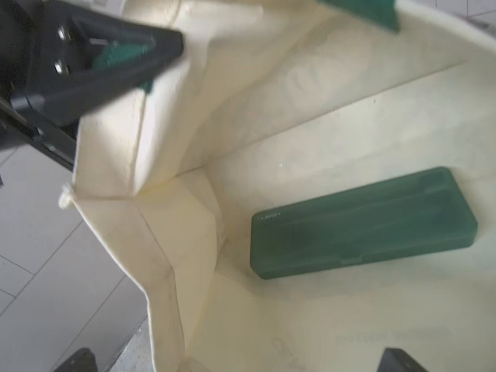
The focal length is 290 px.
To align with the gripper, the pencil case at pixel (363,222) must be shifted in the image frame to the left.
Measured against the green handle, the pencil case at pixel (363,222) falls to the right in the image.
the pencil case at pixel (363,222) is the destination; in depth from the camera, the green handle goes farther
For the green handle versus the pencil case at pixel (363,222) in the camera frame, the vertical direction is up.
